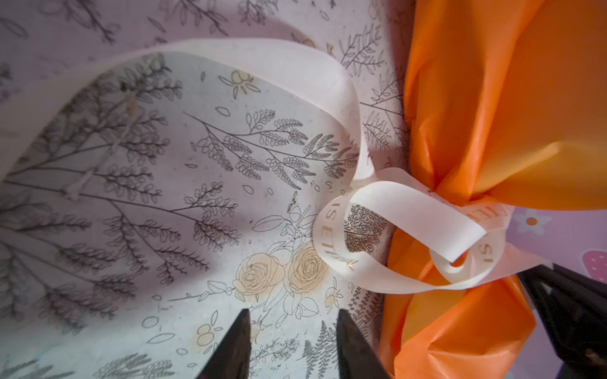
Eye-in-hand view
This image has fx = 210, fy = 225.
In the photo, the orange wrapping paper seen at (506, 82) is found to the right of the gripper.
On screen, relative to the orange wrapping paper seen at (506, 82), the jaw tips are lower.
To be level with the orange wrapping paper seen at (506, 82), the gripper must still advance 63 millimeters.
